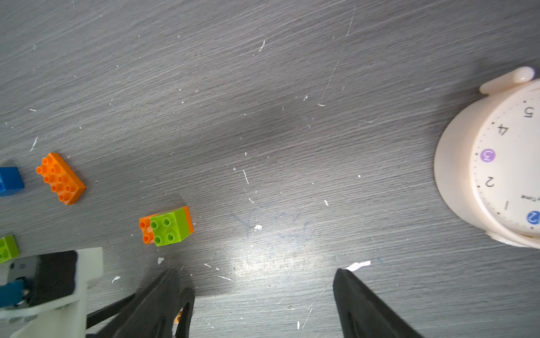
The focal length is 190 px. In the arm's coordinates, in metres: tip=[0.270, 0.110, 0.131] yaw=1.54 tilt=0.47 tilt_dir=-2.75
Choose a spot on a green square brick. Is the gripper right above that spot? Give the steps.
Green square brick: pixel (169, 227)
Spot straight below the gripper: (285, 214)
Gap right in the image ~ -0.123 m
Gap up in the image ~ -0.014 m
Image right, in the arm's axes = (cos(yaw), sin(yaw)) = (cos(1.54), sin(1.54)) = (0.031, 1.000)
Image up, in the arm's axes = (-sin(yaw), cos(yaw)) = (-1.000, 0.031)
Move = gap right * image right + gap up * image up = -0.123 * (0.031, 1.000) + (-0.014) * (-1.000, 0.031) = (0.010, -0.123) m
Target = tip + move = (0.270, 0.110) + (0.010, -0.123) = (0.280, -0.013) m
Length of the move = sqrt(0.010**2 + (-0.123)**2) = 0.123 m
Lined up (within 0.02 m)? 0.123 >= 0.02, so no
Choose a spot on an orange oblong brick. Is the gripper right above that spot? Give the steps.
Orange oblong brick: pixel (57, 173)
Spot straight below the gripper: (285, 214)
Gap right in the image ~ -0.303 m
Gap up in the image ~ 0.038 m
Image right, in the arm's axes = (cos(yaw), sin(yaw)) = (cos(1.54), sin(1.54)) = (0.031, 1.000)
Image up, in the arm's axes = (-sin(yaw), cos(yaw)) = (-1.000, 0.031)
Move = gap right * image right + gap up * image up = -0.303 * (0.031, 1.000) + 0.038 * (-1.000, 0.031) = (-0.047, -0.302) m
Target = tip + move = (0.270, 0.110) + (-0.047, -0.302) = (0.223, -0.192) m
Length of the move = sqrt((-0.047)**2 + (-0.302)**2) = 0.306 m
Lined up (within 0.02 m)? 0.306 >= 0.02, so no
